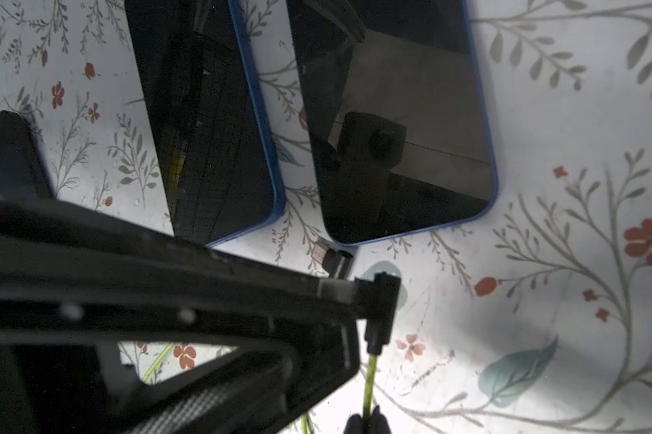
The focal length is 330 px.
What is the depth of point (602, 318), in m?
0.11
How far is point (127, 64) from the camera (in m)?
0.20
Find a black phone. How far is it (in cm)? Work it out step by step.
Location: (400, 143)
Edges: (303, 101), (477, 71)
Size in the image = √((477 − 303)² + (101 − 71)²) = 177 px
Physical size ≈ 7.2 cm
Distance from the camera = focal length × physical size ÷ size in the image = 330 × 7.2 ÷ 177 = 13.4 cm
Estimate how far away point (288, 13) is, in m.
0.15
